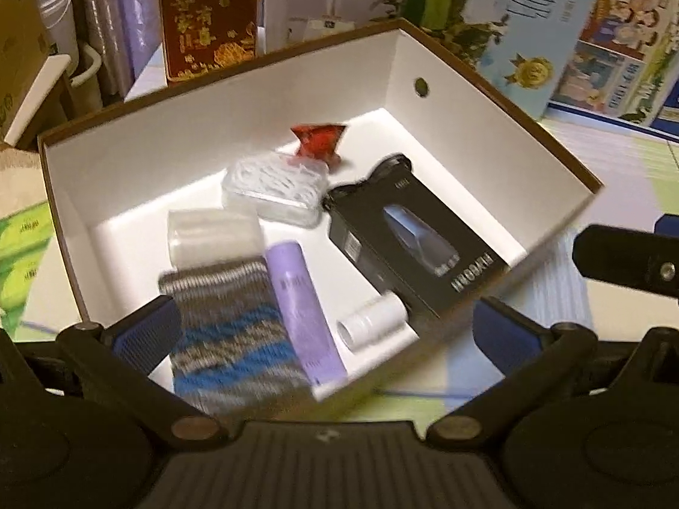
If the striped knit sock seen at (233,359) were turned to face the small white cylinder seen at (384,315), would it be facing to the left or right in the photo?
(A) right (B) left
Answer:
(A) right
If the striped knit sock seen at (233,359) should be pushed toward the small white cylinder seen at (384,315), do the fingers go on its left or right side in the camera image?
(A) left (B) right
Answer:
(A) left
